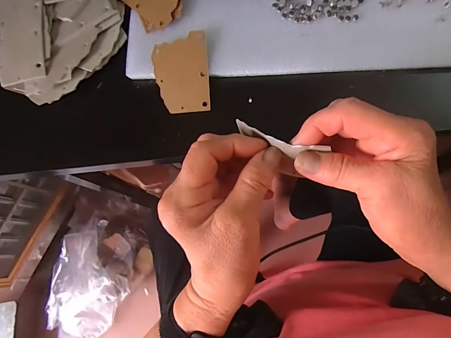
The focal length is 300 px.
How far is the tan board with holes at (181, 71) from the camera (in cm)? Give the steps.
Edge pixels: (190, 31), (190, 113)
Real span ≈ 8.2 cm
Span in the image = 113 - 31 = 82 px
Depth = focal length × real span / span in the image = 300 × 8.2 / 82 = 30.0 cm
